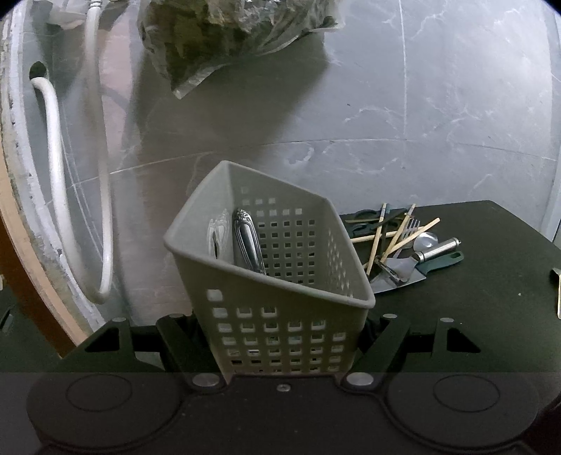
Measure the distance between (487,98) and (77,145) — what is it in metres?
0.822

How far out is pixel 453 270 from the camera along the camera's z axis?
0.313 meters

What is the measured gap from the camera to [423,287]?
0.964 ft

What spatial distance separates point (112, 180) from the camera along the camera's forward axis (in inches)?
14.69

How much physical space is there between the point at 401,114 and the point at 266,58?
0.250 m

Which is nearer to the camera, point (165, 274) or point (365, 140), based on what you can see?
point (365, 140)

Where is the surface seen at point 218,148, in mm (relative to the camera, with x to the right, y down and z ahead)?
(-101, -141, 384)

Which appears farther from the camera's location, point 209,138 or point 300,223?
point 209,138

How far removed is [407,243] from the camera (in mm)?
364

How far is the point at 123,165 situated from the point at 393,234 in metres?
0.452

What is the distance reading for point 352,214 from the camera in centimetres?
47.1

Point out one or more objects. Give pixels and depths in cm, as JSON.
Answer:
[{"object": "perforated basket", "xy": [280, 315], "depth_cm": 9.9}]

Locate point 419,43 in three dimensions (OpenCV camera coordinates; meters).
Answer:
(0.245, -0.351, 0.323)

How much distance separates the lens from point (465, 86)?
36.9 cm

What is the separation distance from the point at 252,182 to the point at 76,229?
0.394 metres

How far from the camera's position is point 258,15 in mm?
188

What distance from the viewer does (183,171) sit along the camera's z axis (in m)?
0.392

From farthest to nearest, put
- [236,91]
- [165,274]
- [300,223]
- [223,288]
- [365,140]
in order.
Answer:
[165,274] > [365,140] > [236,91] > [300,223] > [223,288]
